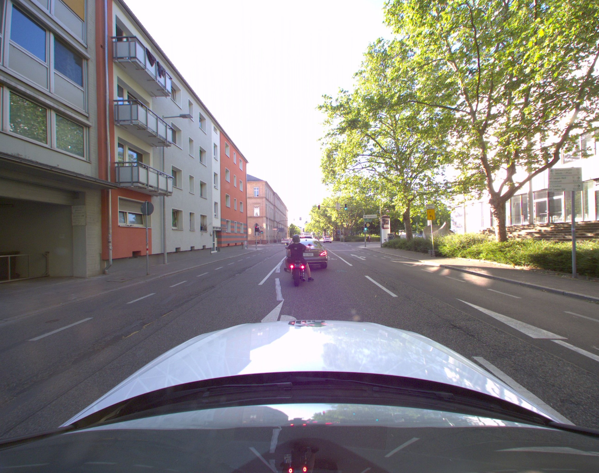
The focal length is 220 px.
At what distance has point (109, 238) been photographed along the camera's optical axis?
951cm

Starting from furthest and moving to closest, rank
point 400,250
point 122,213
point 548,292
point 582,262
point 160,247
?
point 400,250, point 160,247, point 122,213, point 582,262, point 548,292

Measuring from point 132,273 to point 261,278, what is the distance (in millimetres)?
6160

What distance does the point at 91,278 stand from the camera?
8780mm

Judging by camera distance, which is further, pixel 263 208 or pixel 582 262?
pixel 263 208

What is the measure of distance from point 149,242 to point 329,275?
1001 centimetres

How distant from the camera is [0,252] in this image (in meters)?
8.50

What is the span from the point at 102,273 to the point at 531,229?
26.7 metres

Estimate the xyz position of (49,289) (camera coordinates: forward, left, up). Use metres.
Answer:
(7.08, 8.04, -1.70)

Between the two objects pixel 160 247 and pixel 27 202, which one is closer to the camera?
pixel 27 202

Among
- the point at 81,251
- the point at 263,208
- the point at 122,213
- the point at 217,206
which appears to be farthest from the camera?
the point at 263,208

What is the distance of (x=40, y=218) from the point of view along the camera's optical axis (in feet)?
29.8

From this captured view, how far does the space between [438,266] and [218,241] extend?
61.9 feet

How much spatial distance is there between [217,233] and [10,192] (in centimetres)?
1538

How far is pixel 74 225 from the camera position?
29.2 feet

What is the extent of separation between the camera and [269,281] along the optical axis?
304 inches

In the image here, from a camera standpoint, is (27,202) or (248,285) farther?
(27,202)

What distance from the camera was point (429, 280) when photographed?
7.66 m

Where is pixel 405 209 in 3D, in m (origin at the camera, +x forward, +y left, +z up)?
(20.88, -9.52, 2.36)

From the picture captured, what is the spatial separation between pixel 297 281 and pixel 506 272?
8021mm

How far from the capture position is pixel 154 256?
1279 cm

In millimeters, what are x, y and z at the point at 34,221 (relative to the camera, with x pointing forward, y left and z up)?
(9072, 10903, 552)

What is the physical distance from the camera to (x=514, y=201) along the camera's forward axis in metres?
25.0
